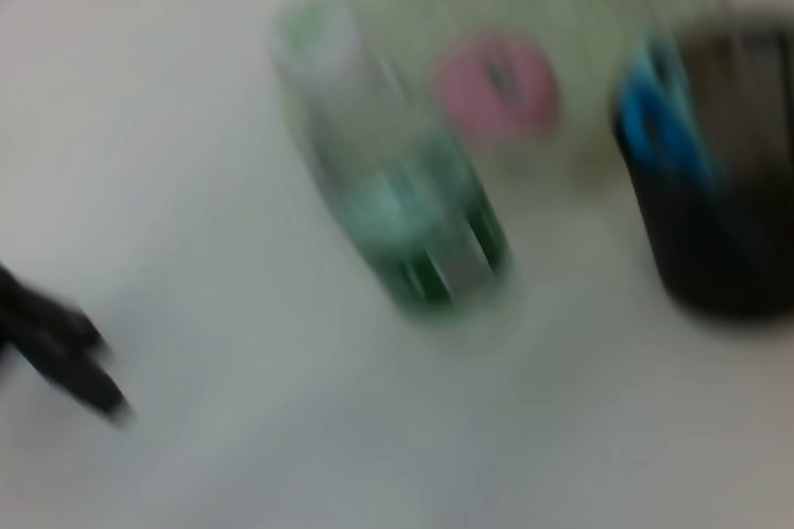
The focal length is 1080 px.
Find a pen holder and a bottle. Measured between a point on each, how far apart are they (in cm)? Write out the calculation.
Pen holder: at (751, 238), depth ~ 38.6 cm
Bottle: at (394, 176), depth ~ 41.1 cm
Offset across the image ~ 12.9 cm
Depth offset = 41.1 - 38.6 = 2.5 cm
Distance = sqrt(offset across the image**2 + depth offset**2) = sqrt(12.9**2 + 2.5**2) = 13.1 cm
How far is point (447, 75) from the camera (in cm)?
52.5
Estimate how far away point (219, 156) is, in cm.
63.8
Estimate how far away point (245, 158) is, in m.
0.627
